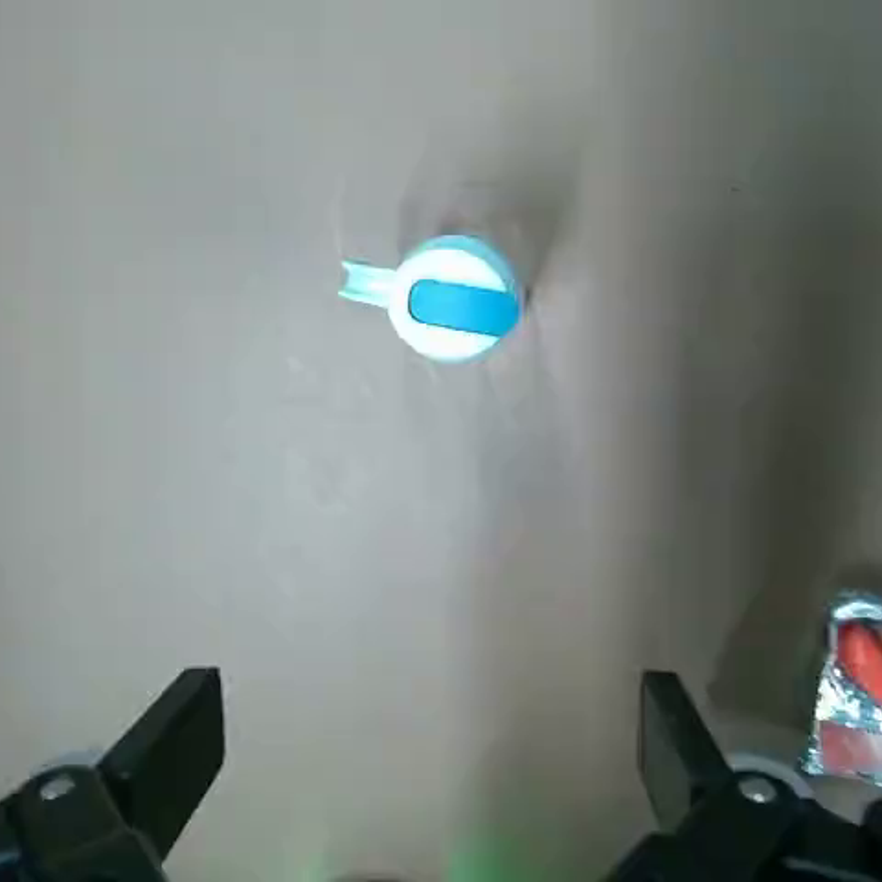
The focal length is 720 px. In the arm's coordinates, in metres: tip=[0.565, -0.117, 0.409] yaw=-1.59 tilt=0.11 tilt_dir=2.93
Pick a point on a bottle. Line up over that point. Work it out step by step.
Bottle: pixel (452, 309)
Going straight down, the gripper lands at: (483, 390)
Error right in the picture ≈ -0.009 m
Error up in the picture ≈ 0.071 m
Picture right, in the arm's axes = (cos(yaw), sin(yaw)) = (cos(-1.59), sin(-1.59)) = (-0.019, -1.000)
Picture up, in the arm's axes = (-sin(yaw), cos(yaw)) = (1.000, -0.019)
Move = error right × picture right + error up × picture up = -0.009 × (-0.019, -1.000) + 0.071 × (1.000, -0.019) = (0.071, 0.008) m
New position = tip + move = (0.565, -0.117) + (0.071, 0.008) = (0.636, -0.109) m
Length of the move = √(0.071² + 0.008²) = 0.071 m
Lined up to begin with (within 0.02 m)? 0.071 ≥ 0.02, so no
